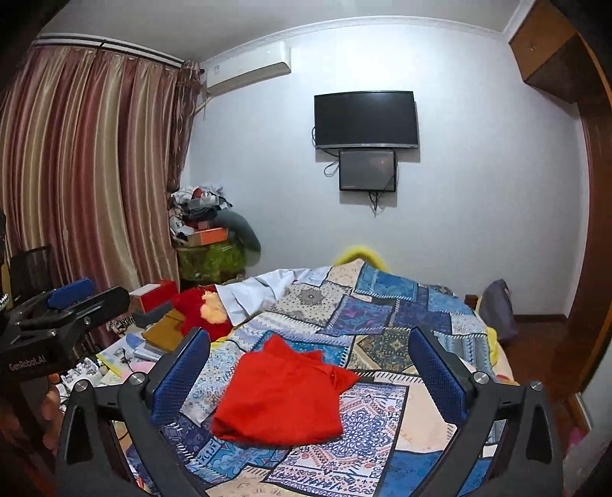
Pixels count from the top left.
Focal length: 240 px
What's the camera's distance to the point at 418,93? Approx. 126 cm.
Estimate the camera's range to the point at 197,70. Approx. 161 cm.
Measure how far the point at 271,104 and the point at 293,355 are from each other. Approx. 191 cm.
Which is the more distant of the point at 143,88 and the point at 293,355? The point at 143,88.
